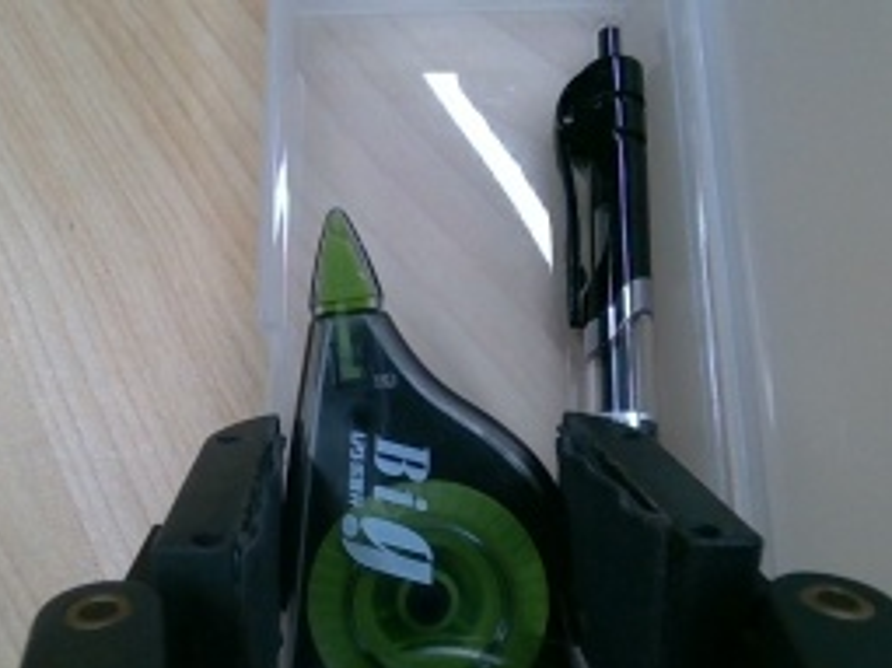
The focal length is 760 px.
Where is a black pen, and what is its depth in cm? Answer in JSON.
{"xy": [603, 194], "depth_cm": 13.5}
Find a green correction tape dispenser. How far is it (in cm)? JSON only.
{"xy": [383, 410], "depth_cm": 9.1}
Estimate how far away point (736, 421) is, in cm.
13.4
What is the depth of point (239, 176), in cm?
14.7
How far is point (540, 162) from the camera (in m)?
0.145
